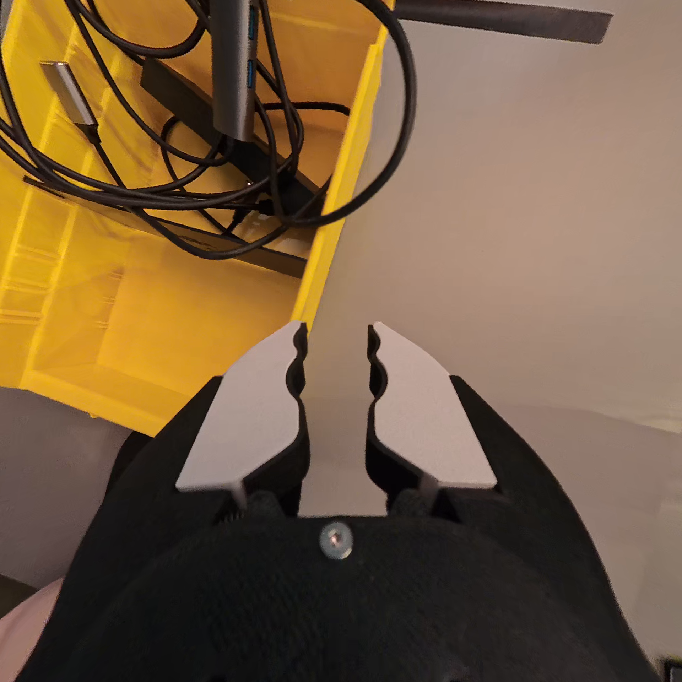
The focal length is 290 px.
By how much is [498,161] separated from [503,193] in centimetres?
2.7

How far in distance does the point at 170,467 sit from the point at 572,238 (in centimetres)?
29.7

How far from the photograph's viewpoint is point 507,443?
72 millimetres

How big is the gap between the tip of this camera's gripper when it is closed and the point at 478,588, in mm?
113

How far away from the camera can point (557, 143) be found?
22.9 cm

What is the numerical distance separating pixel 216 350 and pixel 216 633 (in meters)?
0.236

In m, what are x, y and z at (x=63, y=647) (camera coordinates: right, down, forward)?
(-0.041, 0.045, 0.042)

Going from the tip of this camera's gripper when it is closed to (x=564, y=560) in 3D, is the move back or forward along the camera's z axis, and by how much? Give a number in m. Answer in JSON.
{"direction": "back", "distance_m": 0.094}

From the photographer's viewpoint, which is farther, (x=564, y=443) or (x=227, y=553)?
(x=564, y=443)

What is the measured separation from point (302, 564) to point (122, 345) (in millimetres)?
294

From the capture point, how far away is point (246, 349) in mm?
252

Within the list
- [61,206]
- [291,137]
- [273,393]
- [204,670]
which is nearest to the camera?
[204,670]

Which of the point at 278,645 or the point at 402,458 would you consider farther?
the point at 402,458

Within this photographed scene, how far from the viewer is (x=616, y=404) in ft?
0.733

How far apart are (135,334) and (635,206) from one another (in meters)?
0.432

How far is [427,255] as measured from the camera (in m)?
0.240

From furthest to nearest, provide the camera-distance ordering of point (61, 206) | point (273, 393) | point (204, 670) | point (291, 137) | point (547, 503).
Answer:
point (61, 206) → point (291, 137) → point (273, 393) → point (547, 503) → point (204, 670)

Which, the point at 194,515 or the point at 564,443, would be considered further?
the point at 564,443

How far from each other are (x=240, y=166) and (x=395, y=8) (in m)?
0.201

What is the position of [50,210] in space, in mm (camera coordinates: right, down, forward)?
(-206, -93, 203)

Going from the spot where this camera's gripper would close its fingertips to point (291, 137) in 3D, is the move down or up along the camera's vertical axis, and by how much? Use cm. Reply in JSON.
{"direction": "up", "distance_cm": 12.1}

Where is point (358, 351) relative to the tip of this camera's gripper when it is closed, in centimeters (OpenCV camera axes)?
(1.7, 1.5, 10.0)

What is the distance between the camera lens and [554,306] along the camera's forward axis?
0.750ft

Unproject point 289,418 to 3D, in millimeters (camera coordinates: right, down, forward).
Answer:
(-14, 21, 79)

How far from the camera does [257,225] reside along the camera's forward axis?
0.250 metres

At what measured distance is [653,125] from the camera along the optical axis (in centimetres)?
22.2

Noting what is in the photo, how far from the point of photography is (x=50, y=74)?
178mm
